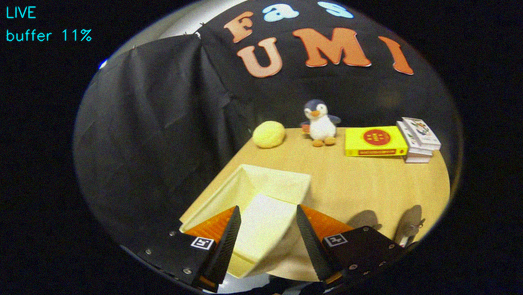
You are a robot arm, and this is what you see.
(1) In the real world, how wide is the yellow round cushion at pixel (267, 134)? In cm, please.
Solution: 16.0cm
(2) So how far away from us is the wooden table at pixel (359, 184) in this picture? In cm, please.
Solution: 33.3cm
